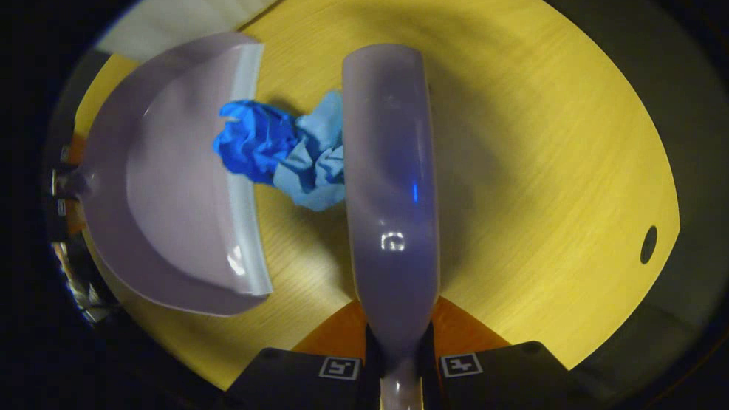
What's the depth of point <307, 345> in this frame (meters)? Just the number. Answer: 0.079
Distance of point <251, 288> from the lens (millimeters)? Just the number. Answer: 142
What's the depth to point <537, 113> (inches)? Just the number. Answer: 4.3
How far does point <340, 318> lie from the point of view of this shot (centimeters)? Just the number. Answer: 10.4
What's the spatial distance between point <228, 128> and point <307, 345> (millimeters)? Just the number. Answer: 126
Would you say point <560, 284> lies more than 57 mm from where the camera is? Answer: yes
